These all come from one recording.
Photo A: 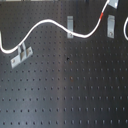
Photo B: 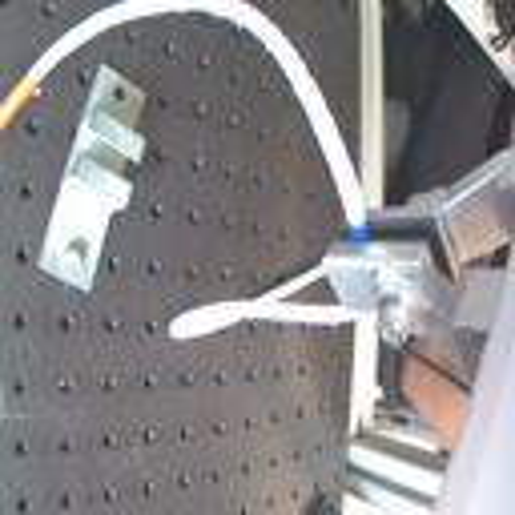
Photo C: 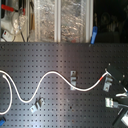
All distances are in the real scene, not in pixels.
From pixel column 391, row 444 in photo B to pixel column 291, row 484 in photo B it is 9.6 cm.
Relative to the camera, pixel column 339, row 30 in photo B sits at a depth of 34.3 cm.
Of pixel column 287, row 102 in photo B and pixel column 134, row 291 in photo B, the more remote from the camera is pixel column 287, row 102 in photo B.
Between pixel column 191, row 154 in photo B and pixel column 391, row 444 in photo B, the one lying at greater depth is pixel column 391, row 444 in photo B.
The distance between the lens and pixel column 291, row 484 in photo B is 31.1 cm.
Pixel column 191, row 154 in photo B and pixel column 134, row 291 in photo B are 7.2 cm apart.
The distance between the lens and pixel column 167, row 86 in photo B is 24.4 cm.
